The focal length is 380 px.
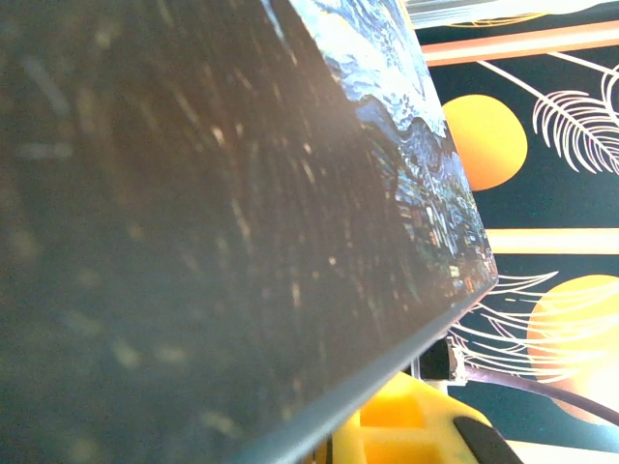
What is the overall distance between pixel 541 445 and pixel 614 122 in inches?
21.21

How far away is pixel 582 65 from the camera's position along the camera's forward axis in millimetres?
645

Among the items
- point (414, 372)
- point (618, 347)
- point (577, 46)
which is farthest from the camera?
point (577, 46)

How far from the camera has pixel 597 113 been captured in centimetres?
63.3

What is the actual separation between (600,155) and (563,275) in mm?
209

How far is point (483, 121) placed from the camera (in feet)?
2.233

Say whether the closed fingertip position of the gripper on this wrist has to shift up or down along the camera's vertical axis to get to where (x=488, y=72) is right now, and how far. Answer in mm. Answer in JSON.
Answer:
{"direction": "up", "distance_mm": 327}

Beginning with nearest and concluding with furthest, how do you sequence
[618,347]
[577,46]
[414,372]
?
1. [414,372]
2. [618,347]
3. [577,46]

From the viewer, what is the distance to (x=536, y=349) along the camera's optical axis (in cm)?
62.5

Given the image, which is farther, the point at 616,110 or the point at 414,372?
the point at 616,110

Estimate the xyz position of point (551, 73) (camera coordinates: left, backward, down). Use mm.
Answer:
(-424, -657, -278)

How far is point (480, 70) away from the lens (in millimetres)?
689

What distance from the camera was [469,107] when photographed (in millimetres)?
689

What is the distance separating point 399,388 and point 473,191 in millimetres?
668

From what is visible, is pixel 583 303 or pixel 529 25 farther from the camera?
pixel 529 25

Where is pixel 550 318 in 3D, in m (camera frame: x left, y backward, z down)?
(-0.400, -0.624, 0.139)

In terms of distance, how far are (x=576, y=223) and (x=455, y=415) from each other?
70.4 cm

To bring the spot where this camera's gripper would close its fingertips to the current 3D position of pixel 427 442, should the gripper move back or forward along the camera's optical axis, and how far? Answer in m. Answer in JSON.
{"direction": "back", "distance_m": 0.036}

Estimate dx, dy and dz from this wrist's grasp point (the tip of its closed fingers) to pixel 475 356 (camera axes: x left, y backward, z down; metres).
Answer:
(-0.284, -0.554, 0.174)

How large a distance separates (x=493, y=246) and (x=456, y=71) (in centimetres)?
32.8

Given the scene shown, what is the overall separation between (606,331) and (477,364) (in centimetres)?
20.4

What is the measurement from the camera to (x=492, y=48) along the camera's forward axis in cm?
68.6

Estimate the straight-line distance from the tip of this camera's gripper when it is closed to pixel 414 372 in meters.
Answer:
0.128

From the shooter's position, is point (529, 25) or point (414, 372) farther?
point (529, 25)

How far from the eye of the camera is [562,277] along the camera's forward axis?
2.048 feet

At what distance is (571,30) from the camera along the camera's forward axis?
0.654 meters

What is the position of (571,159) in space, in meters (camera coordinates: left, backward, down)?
(-0.444, -0.637, -0.127)
